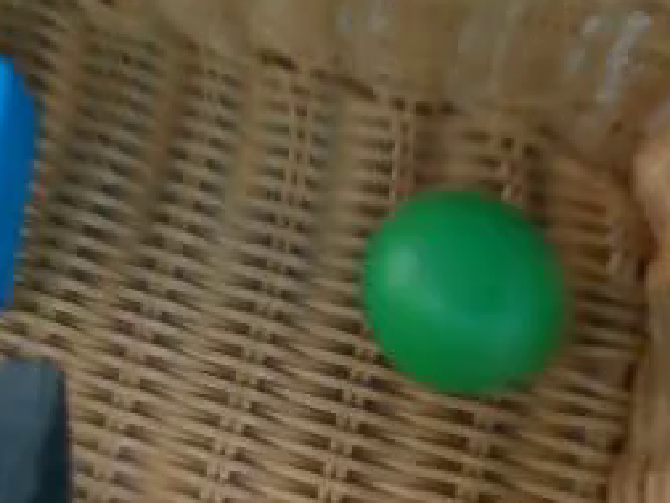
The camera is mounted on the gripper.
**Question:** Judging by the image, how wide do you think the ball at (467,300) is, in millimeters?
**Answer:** 43

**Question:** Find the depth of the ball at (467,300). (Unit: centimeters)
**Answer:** 34.2

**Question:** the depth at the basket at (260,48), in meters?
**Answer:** 0.389

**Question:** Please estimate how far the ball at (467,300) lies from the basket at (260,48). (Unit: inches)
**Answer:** 3.2

